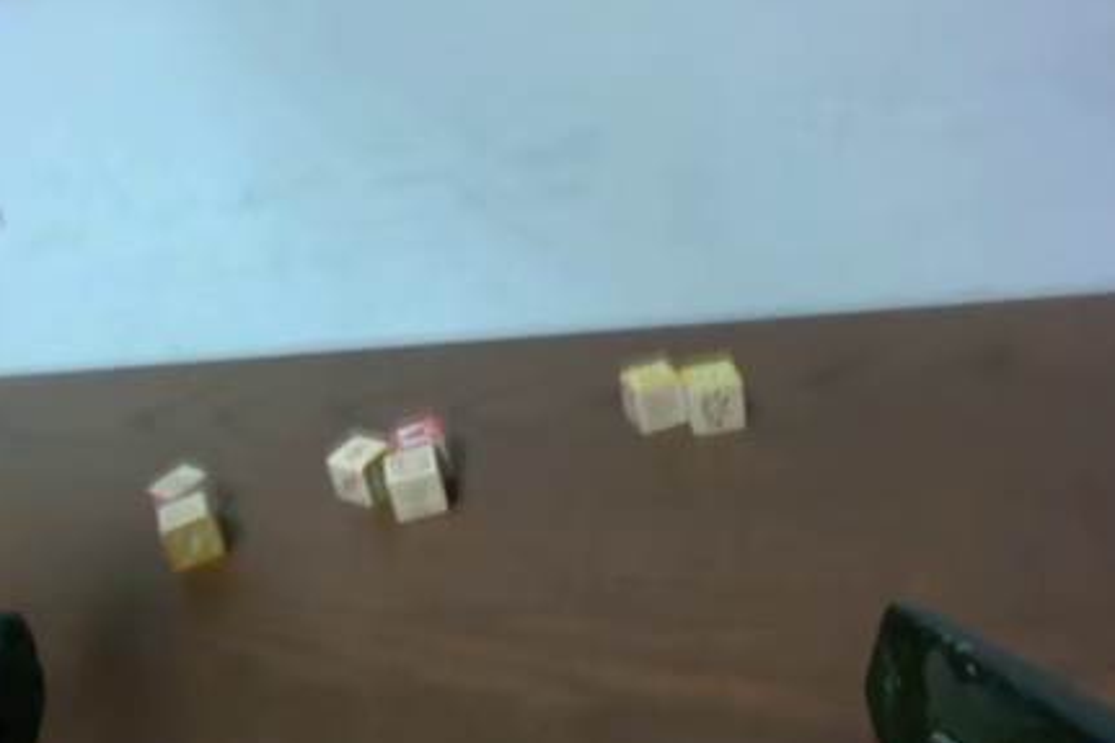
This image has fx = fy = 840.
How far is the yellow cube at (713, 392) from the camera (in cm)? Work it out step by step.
Real size ≈ 3.9 cm
Edge pixels: (708, 363), (720, 429)
Apparent size = sqrt((720 - 708)^2 + (429 - 363)^2) = 67 px
Distance = focal length * real size / apparent size = 840 * 3.9 / 67 = 48.9 cm
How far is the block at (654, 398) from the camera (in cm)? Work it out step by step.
Real size ≈ 4.0 cm
Edge pixels: (645, 362), (662, 428)
Apparent size = sqrt((662 - 645)^2 + (428 - 362)^2) = 68 px
Distance = focal length * real size / apparent size = 840 * 4.0 / 68 = 49.4 cm
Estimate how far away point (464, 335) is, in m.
0.683
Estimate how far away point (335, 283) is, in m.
0.699
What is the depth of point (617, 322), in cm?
63.3
